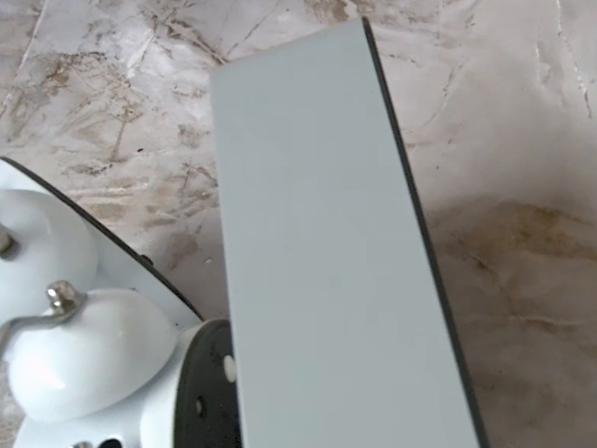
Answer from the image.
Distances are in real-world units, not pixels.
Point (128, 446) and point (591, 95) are 21.0 centimeters apart.
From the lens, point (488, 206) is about 20.5 centimeters away.
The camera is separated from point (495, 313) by 18.3 centimeters.
